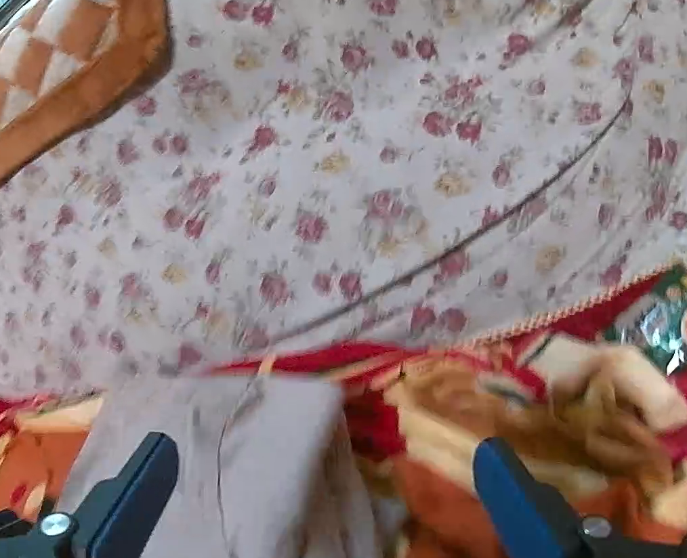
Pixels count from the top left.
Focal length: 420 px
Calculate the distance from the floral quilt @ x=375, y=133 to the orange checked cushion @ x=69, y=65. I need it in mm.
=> Roughly 348 mm.
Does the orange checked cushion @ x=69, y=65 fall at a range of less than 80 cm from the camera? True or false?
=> true
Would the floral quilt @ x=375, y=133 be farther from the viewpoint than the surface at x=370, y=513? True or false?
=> true
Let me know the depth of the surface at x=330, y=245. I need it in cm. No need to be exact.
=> It's roughly 34 cm from the lens.
